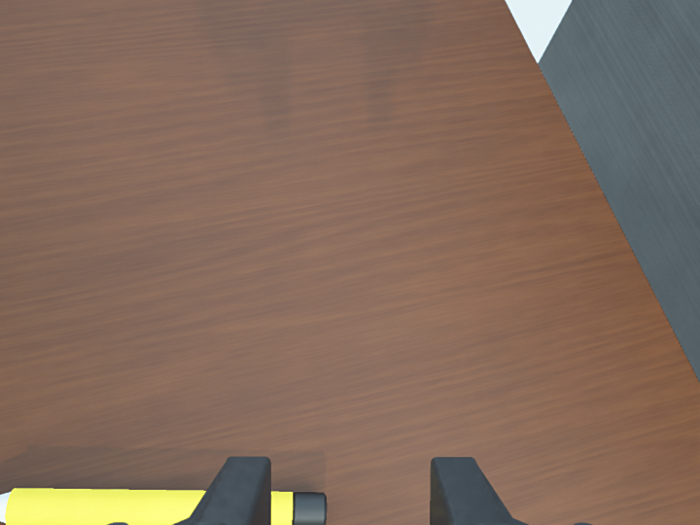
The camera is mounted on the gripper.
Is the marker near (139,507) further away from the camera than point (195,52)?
no
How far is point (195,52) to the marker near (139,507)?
~218 millimetres
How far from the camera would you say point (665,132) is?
~662 millimetres
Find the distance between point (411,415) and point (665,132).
~526 millimetres
